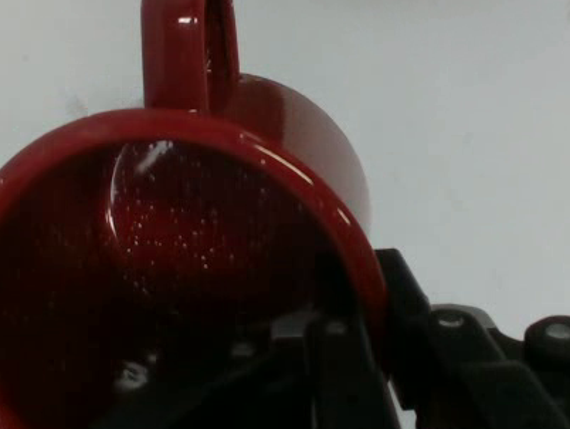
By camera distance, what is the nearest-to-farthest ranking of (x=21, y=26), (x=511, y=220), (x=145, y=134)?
(x=145, y=134) < (x=511, y=220) < (x=21, y=26)

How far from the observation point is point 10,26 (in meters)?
0.381

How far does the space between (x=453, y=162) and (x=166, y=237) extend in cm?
13.5

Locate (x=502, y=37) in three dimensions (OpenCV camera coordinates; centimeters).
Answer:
(8.2, -6.7, 33.1)

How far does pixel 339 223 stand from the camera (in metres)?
0.166

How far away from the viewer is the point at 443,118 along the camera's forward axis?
0.329 meters

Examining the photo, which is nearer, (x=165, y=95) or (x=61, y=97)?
(x=165, y=95)

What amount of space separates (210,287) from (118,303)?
0.025 metres

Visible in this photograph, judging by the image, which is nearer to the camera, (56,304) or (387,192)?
(56,304)

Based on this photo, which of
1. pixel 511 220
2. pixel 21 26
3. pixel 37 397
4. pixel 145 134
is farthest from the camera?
pixel 21 26

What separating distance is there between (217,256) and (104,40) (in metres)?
0.175

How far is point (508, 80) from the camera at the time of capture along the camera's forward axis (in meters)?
0.327

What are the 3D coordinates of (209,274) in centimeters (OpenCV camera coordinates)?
(-2.1, 1.6, 23.2)

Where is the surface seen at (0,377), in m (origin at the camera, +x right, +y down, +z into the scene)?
(-0.065, 0.037, 0.194)

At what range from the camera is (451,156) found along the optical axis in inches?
12.79

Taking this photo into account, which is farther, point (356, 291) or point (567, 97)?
point (567, 97)

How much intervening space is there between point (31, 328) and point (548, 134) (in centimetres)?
20.1

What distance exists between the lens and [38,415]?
7.92 inches

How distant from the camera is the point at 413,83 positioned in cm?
33.5

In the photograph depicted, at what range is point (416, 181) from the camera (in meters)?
0.325

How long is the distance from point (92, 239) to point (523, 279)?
160 mm

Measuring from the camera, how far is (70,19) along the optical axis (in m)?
0.376

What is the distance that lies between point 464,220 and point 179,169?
134mm
